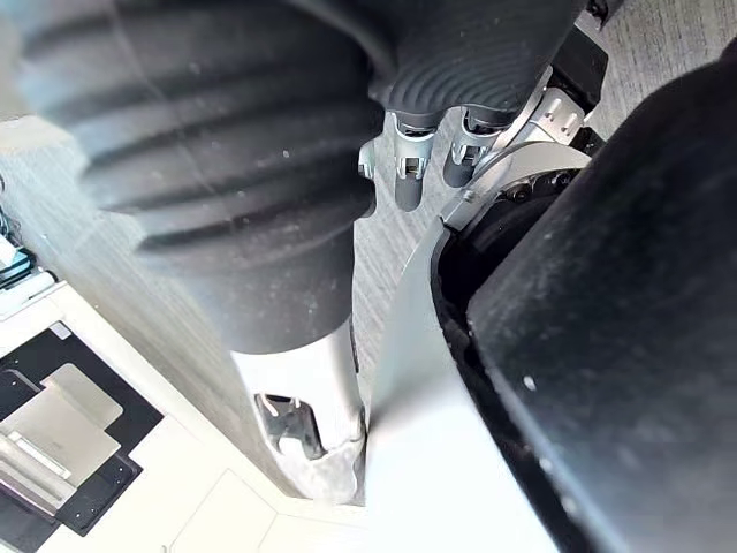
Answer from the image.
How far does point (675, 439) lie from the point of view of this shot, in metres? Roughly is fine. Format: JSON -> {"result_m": 0.05}
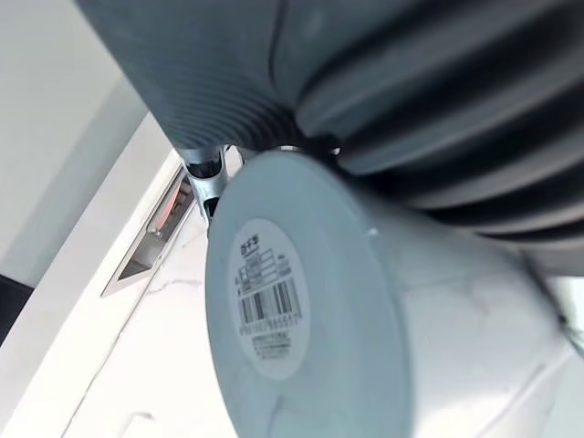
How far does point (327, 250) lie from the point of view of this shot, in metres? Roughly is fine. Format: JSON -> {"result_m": 0.06}
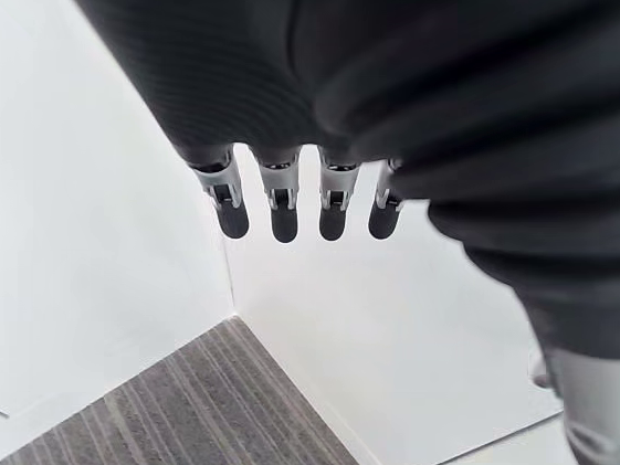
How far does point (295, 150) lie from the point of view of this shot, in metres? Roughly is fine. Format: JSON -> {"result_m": 0.11}
